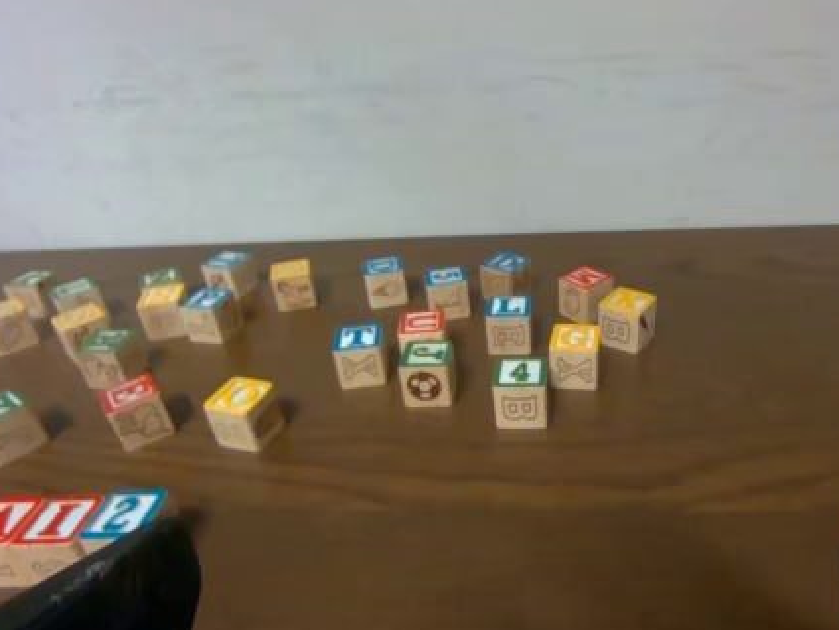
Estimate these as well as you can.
Jaw opening for the cube at pixel (626, 309)?
39 mm
How far should the jaws open to grab the block at pixel (241, 407)?
39 mm
How far away does the cube at pixel (626, 309) sit from the point where this was shot?
426 mm
Give me the direct distance from the block at pixel (241, 407) to the cube at pixel (626, 309).
245 mm
